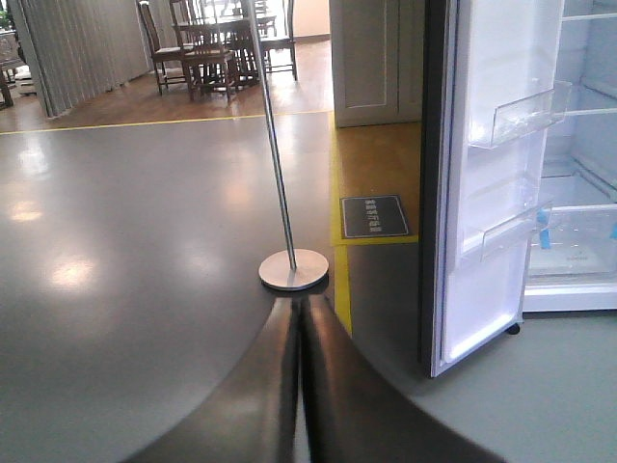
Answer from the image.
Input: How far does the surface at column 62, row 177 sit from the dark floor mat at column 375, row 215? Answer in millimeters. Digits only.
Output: 2236
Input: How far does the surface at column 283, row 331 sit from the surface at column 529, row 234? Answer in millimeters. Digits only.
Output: 1322
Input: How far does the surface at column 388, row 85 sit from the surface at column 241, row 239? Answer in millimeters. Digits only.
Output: 2034
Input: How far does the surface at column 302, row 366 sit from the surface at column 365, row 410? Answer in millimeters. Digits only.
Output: 17
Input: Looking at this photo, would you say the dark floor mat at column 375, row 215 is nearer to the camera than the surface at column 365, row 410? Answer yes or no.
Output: no
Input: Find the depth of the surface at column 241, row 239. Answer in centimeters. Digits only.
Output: 212.1
